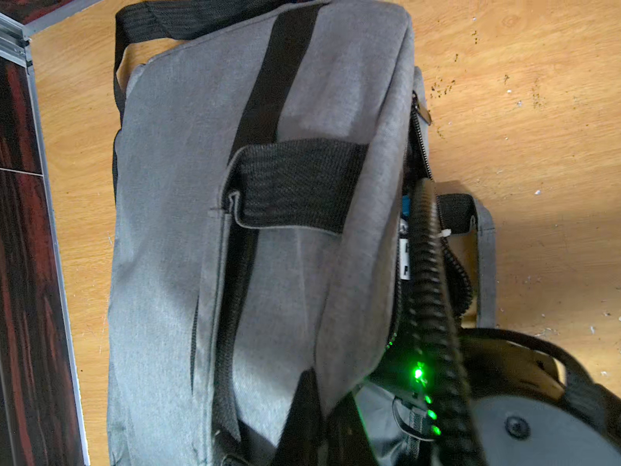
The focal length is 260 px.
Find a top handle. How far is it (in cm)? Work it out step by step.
Location: (296, 181)
Endpoints: (291, 226), (297, 140)
Span in pixels = sqrt((297 - 291)^2 + (226 - 140)^2) = 86 px
True span: about 3.3 cm
Distance from the camera = focal length * true span / span in pixels = 260 * 3.3 / 86 = 10.0 cm
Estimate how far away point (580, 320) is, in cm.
23.4
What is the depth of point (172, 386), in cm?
15.4
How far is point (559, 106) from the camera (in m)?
0.233
